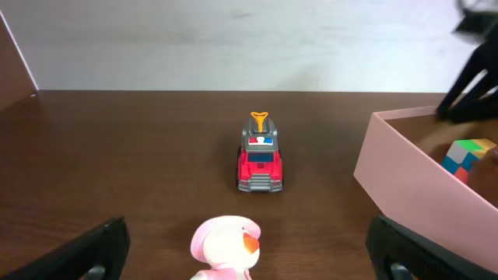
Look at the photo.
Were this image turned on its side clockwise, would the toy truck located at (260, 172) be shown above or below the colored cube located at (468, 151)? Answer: above
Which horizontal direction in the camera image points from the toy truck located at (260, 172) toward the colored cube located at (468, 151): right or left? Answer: right
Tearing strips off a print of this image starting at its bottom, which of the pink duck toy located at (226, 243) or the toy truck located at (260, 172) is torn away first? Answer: the pink duck toy
